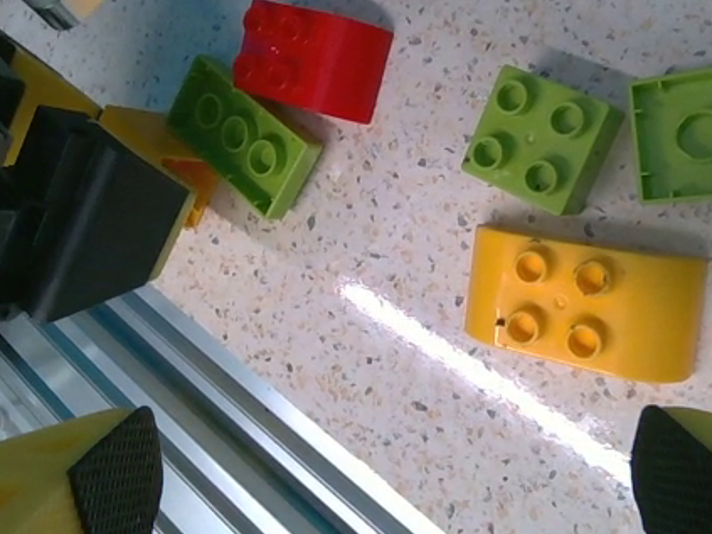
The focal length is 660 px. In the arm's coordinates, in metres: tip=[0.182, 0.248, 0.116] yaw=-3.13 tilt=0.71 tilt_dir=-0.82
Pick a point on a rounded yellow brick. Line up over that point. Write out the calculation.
Rounded yellow brick: at (586, 299)
Going straight down, the gripper lands at: (566, 343)
Gap right in the image ≈ 0.005 m
Gap up in the image ≈ 0.011 m
Image right, in the arm's axes = (cos(yaw), sin(yaw)) = (cos(-3.13), sin(-3.13)) = (-1.000, -0.012)
Image up, in the arm's axes = (-sin(yaw), cos(yaw)) = (0.012, -1.000)
Move = gap right × image right + gap up × image up = 0.005 × (-1.000, -0.012) + 0.011 × (0.012, -1.000) = (-0.005, -0.011) m
New position = tip + move = (0.182, 0.248) + (-0.005, -0.011) = (0.177, 0.237) m
Length of the move = √((-0.005)² + (-0.011)²) = 0.012 m
Lined up before moving (within 0.02 m)? 0.012 < 0.02, so yes
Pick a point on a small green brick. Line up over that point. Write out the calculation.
Small green brick: at (541, 135)
Going straight down, the gripper lands at: (566, 343)
Gap right in the image ≈ -0.005 m
Gap up in the image ≈ 0.053 m
Image right, in the arm's axes = (cos(yaw), sin(yaw)) = (cos(-3.13), sin(-3.13)) = (-1.000, -0.012)
Image up, in the arm's axes = (-sin(yaw), cos(yaw)) = (0.012, -1.000)
Move = gap right × image right + gap up × image up = -0.005 × (-1.000, -0.012) + 0.053 × (0.012, -1.000) = (0.006, -0.053) m
New position = tip + move = (0.182, 0.248) + (0.006, -0.053) = (0.188, 0.195) m
Length of the move = √(0.006² + (-0.053)²) = 0.053 m
Lined up before moving (within 0.02 m)? 0.053 ≥ 0.02, so no
